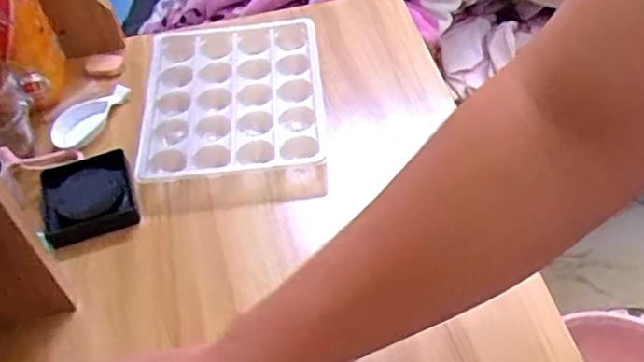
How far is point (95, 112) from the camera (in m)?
0.628
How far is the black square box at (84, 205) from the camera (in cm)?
56.8
